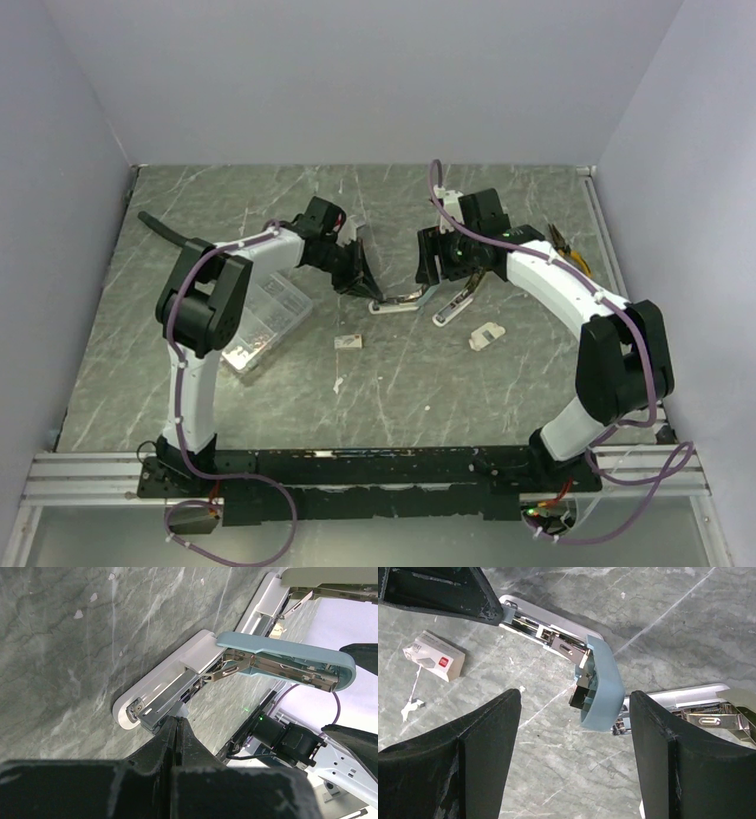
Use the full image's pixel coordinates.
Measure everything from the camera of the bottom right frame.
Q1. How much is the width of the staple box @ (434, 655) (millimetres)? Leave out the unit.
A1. 33

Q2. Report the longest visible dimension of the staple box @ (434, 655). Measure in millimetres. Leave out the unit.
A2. 55

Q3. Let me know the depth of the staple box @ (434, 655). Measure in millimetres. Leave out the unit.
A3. 282

